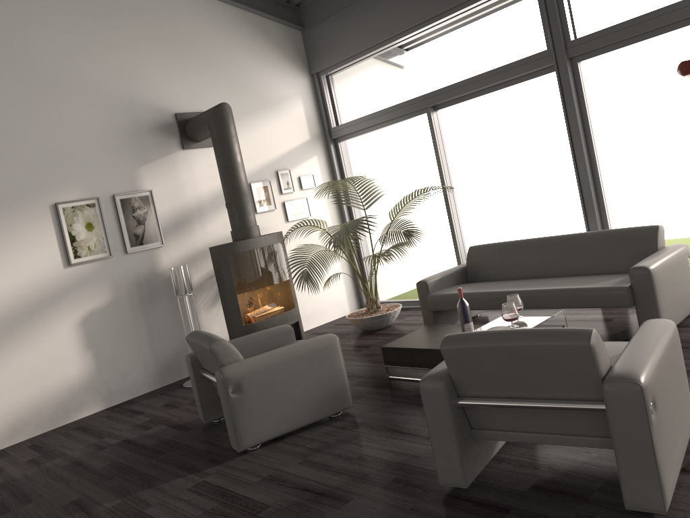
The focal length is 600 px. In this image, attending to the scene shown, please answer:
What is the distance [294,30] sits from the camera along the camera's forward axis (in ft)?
24.6

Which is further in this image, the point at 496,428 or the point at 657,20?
the point at 657,20

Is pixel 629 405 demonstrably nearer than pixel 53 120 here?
Yes

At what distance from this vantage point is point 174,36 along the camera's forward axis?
6353 mm

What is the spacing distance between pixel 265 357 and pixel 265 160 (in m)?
3.66

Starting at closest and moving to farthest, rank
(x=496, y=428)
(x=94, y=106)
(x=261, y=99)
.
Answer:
(x=496, y=428) < (x=94, y=106) < (x=261, y=99)

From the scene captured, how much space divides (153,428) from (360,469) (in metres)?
2.14

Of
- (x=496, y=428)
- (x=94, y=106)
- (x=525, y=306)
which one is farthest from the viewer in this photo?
(x=94, y=106)

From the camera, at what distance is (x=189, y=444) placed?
4.05 meters

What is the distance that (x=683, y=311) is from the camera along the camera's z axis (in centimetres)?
434

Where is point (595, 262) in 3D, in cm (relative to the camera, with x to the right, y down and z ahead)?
(206, 22, 490)

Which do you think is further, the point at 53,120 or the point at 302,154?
the point at 302,154

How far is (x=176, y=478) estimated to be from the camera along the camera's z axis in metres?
3.51

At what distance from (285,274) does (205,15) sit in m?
3.04

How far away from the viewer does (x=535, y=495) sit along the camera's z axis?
2.52 meters

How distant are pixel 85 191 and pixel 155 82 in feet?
4.57

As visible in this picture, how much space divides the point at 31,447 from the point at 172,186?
2702 mm

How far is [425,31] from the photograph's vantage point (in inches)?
254

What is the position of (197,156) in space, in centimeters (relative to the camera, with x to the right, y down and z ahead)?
(-158, -84, 639)

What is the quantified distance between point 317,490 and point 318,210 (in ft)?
15.6

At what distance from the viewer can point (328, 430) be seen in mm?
3757

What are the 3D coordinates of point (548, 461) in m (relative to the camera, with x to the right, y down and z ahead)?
(0.95, 1.05, 2.78)

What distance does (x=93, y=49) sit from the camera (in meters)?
5.76
